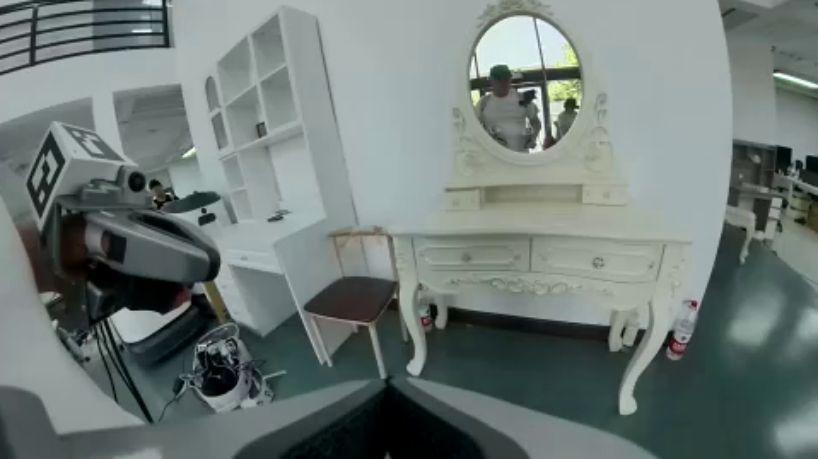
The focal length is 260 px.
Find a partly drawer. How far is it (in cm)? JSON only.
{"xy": [438, 253], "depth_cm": 87.6}
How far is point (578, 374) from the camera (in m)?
0.969
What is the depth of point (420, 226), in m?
0.894
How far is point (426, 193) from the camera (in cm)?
127.4
